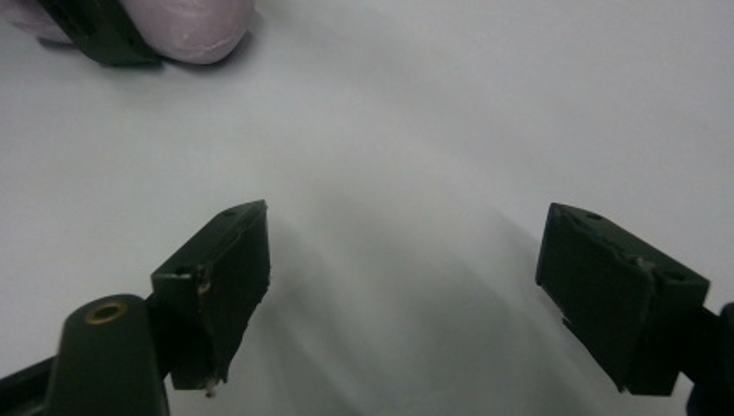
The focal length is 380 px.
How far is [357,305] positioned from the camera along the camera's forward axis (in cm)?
11.5

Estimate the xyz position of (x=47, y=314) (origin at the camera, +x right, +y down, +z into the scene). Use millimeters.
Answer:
(-89, 30, 104)

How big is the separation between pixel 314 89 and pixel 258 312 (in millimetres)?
98

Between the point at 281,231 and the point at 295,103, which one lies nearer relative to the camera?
the point at 281,231

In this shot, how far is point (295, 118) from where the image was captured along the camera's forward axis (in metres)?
0.153

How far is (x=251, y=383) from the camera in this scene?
100mm

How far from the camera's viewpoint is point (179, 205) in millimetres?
126

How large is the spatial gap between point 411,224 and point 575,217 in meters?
0.057

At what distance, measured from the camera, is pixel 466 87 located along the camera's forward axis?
0.575ft

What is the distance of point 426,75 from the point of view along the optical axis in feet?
0.579

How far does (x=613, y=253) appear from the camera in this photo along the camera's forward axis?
0.234ft

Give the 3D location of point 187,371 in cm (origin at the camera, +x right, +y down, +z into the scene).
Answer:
(-3.2, 2.9, 6.7)

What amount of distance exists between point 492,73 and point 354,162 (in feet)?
0.297

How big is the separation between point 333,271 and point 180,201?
5.7 cm

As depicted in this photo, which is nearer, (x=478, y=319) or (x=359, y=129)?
(x=478, y=319)

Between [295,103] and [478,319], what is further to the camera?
[295,103]

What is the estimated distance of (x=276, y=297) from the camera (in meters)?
0.113

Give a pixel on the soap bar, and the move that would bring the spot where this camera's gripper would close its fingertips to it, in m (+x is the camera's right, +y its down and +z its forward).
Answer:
(194, 30), offset (-0.073, -0.073, 0.029)
